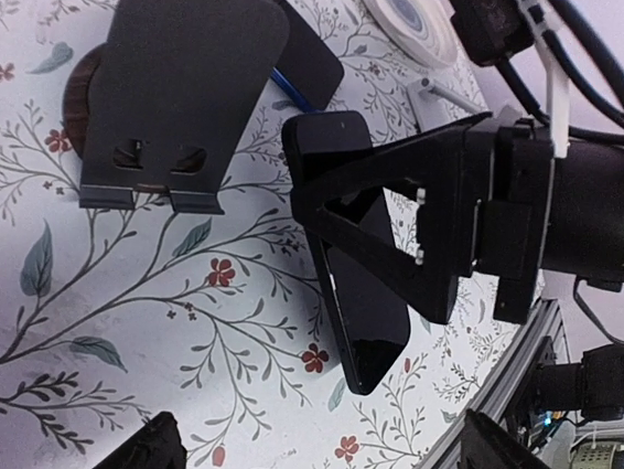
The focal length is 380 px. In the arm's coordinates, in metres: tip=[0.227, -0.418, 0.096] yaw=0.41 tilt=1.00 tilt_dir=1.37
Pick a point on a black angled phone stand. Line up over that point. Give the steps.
Black angled phone stand: pixel (171, 89)
Going straight down, the gripper lands at: (193, 403)
Gap right in the image ≈ -0.044 m
Gap up in the image ≈ 0.118 m
Image right, in the arm's axes = (cos(yaw), sin(yaw)) = (cos(0.41), sin(0.41)) = (0.917, 0.399)
Image up, in the arm's axes = (-sin(yaw), cos(yaw)) = (-0.399, 0.917)
Move = gap right × image right + gap up × image up = -0.044 × (0.917, 0.399) + 0.118 × (-0.399, 0.917) = (-0.087, 0.091) m
Goal = tip + move = (0.227, -0.418) + (-0.087, 0.091) = (0.140, -0.327) m
Length of the move = √((-0.087)² + 0.091²) = 0.126 m
Lined up before moving (within 0.02 m)? 0.126 ≥ 0.02, so no
